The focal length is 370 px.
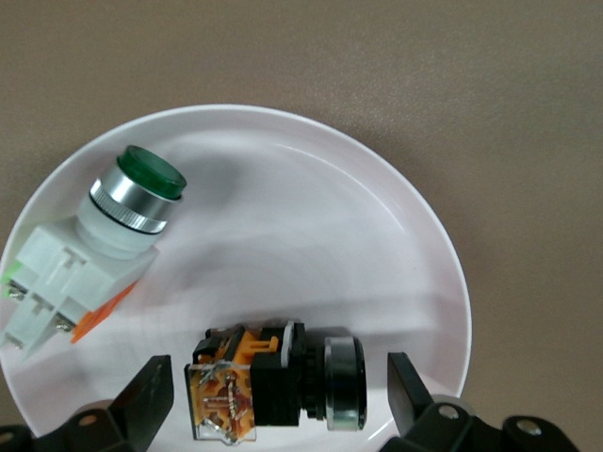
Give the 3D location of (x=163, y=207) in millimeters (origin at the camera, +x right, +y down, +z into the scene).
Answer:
(-47, -7, 123)

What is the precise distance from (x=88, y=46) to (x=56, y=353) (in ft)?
0.40

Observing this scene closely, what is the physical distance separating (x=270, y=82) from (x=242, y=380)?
0.11 meters

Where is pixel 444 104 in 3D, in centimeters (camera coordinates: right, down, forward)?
(5.4, -4.7, 13.9)

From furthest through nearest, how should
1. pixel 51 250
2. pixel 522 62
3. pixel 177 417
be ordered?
pixel 177 417 → pixel 522 62 → pixel 51 250

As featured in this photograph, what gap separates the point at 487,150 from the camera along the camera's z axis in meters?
0.14

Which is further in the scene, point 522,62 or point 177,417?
point 177,417

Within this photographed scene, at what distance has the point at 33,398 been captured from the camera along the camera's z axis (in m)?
0.15

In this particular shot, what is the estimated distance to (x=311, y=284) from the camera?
154 mm

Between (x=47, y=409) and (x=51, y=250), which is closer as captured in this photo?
(x=51, y=250)

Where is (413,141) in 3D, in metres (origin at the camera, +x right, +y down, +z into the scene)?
(0.043, -0.034, 0.142)

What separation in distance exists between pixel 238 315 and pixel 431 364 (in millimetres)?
85

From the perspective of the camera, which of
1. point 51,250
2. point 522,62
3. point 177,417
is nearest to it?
point 51,250

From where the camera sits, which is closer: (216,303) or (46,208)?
(46,208)

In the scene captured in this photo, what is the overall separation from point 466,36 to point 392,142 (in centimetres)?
4.6

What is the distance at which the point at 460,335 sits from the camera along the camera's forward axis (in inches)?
5.66

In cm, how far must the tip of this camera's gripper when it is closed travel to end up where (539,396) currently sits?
12.2

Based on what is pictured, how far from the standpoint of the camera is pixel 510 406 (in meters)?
0.17

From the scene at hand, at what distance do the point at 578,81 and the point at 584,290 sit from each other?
3.41 inches

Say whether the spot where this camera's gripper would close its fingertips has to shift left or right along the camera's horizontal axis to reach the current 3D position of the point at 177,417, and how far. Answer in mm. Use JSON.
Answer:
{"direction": "left", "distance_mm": 48}

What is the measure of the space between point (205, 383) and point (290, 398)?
3.2 cm

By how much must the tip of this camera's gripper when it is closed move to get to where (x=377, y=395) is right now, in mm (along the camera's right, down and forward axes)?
(44, 16, 0)

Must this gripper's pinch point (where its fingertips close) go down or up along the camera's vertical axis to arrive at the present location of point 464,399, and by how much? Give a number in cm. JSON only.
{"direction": "down", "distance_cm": 2.0}

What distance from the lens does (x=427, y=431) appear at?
0.312ft

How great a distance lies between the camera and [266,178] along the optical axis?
14.2 cm

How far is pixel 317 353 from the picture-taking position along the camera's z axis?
0.14m

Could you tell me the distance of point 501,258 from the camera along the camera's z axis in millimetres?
153
